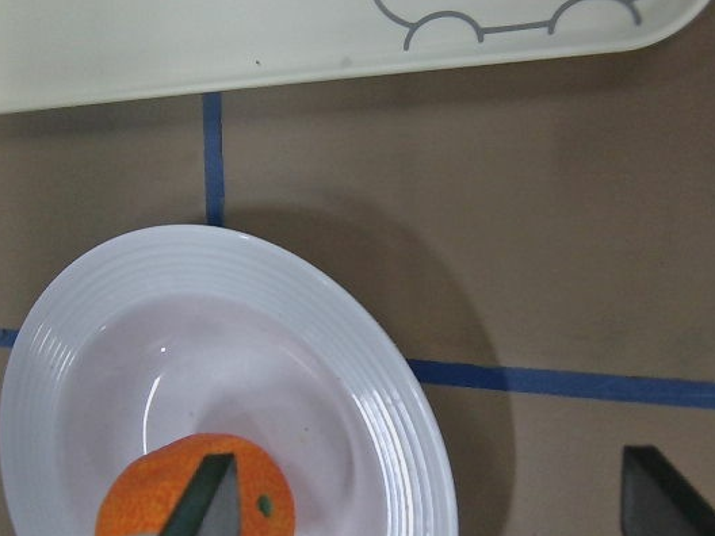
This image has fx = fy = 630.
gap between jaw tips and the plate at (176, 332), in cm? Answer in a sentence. The gap between the jaw tips and the plate at (176, 332) is about 16.0 cm.
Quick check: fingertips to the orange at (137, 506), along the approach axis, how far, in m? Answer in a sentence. Only counting the approach direction, the orange at (137, 506) is forward of the fingertip plane by 0.069 m.
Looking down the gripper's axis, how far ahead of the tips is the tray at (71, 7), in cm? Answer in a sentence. The along-axis distance from the fingertips to the tray at (71, 7) works out to 16.3 cm.
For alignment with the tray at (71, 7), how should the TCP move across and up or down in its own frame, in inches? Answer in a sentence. The in-plane displacement from the gripper axis to the tray at (71, 7) amounts to 6.4 in left and 6.0 in up.
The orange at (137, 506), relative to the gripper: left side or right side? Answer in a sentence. With respect to the fingers, the orange at (137, 506) is located on the left.
